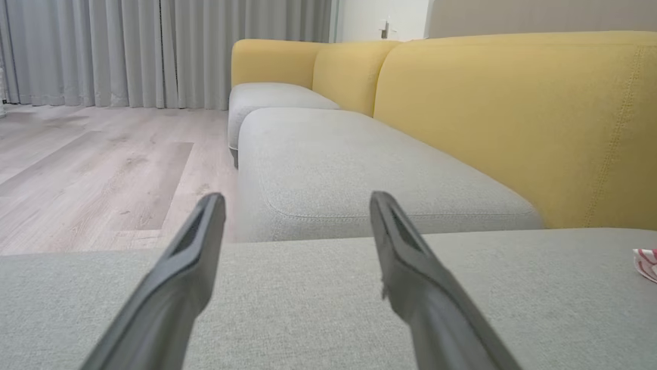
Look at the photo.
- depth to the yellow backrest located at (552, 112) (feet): 2.6
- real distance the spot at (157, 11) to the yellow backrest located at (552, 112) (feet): 10.9
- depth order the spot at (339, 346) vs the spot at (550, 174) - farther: spot at (550, 174)
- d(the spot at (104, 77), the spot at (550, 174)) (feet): 11.6
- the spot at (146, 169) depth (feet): 5.7
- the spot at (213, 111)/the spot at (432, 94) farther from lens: spot at (213, 111)
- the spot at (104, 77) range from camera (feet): 10.3
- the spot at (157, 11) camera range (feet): 10.1
